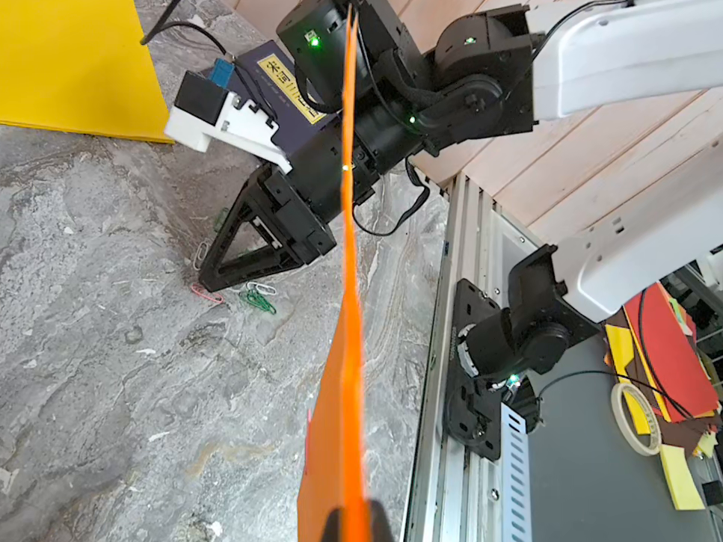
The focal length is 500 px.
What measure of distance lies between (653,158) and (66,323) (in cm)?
71.8

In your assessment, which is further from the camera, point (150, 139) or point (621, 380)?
point (621, 380)

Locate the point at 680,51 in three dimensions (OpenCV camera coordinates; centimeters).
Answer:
(19.0, -12.4, 29.6)

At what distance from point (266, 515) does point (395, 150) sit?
248 mm

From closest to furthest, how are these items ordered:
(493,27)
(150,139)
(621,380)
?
(493,27) < (150,139) < (621,380)

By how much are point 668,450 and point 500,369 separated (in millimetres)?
362

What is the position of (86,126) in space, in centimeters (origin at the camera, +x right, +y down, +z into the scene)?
(-22.1, -10.9, 39.5)

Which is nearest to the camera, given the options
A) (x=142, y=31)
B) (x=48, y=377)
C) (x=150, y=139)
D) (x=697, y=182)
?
(x=48, y=377)

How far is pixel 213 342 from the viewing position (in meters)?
0.380

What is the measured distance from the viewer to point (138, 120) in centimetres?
42.9

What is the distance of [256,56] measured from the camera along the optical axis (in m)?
0.552

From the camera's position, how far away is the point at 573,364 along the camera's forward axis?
68.3 centimetres

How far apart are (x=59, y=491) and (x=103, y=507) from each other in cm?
2.5

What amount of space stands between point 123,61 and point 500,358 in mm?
447

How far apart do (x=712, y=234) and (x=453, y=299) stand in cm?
26.1

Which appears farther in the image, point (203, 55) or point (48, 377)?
point (203, 55)

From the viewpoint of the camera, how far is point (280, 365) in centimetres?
40.7

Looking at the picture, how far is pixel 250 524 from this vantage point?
1.106 ft

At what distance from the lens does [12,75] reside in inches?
14.80

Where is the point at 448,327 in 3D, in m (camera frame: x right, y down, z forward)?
(0.095, 0.057, 0.553)

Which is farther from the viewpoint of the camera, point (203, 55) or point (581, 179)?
point (581, 179)

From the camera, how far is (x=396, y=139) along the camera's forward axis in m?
0.348

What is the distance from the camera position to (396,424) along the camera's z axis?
17.80 inches
